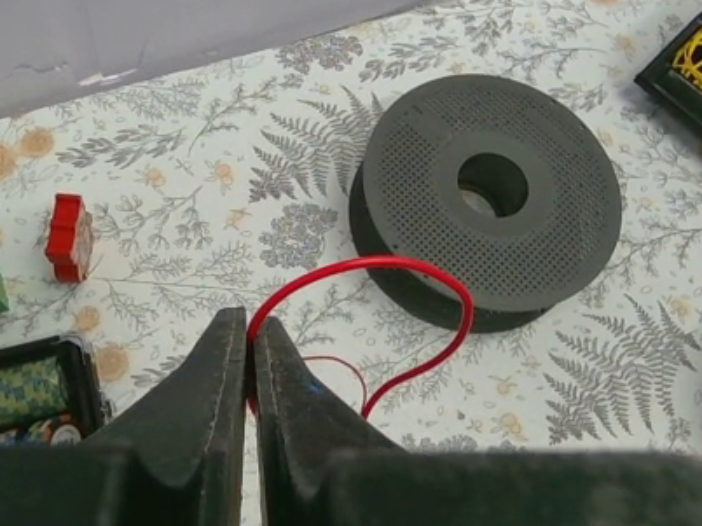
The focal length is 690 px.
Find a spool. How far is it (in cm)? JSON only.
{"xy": [486, 182], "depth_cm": 56.6}
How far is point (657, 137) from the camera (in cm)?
62.2
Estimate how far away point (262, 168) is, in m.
0.587
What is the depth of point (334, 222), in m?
0.572
